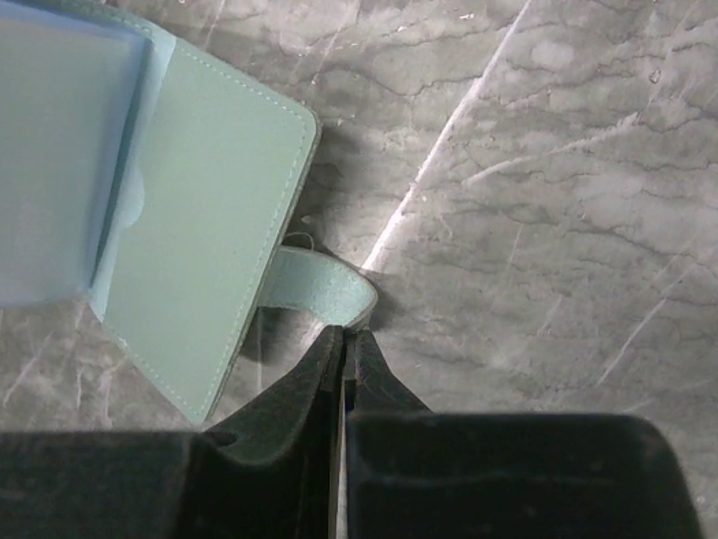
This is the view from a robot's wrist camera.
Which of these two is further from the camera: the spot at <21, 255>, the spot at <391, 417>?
It's the spot at <21, 255>.
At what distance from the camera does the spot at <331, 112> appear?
Depth: 15.8 cm.
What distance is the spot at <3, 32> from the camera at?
Approximately 14.4 cm.
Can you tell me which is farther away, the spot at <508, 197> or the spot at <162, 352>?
The spot at <162, 352> is more distant.
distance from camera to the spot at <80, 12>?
Roughly 16.4 cm.
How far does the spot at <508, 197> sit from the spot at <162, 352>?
Straight line: 12.0 cm.
